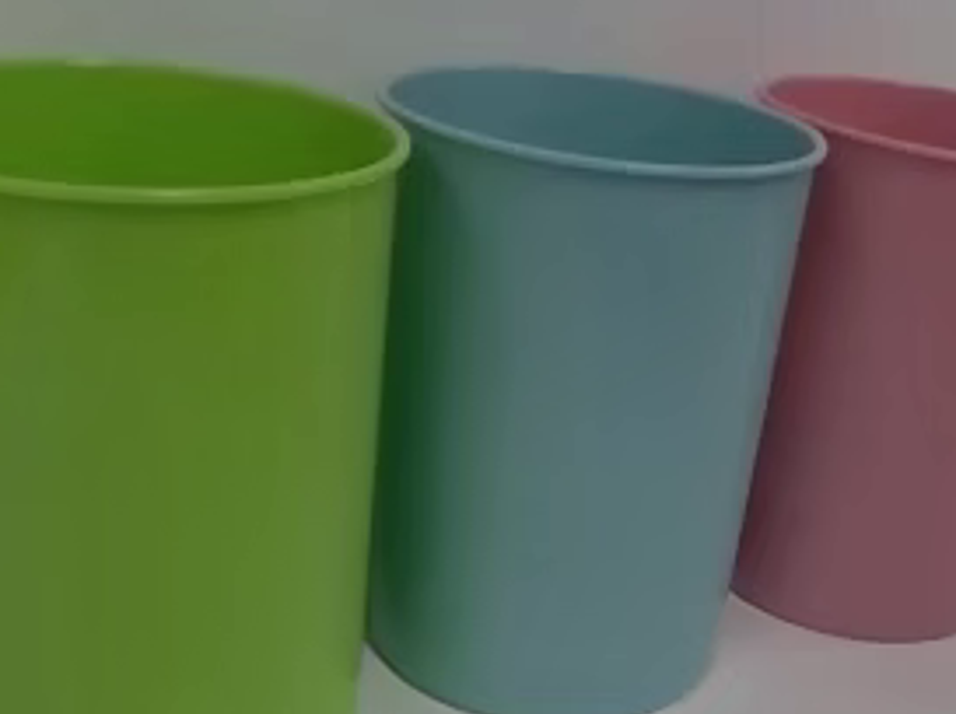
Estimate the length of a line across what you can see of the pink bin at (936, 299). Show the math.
Actual span ≈ 25.8 cm
Opposite edges: (915, 638), (947, 93)
Span in the image = √((947 − 915)² + (638 − 93)²) = 546 px
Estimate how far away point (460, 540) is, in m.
0.508
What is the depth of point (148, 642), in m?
0.402
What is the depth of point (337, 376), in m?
0.409
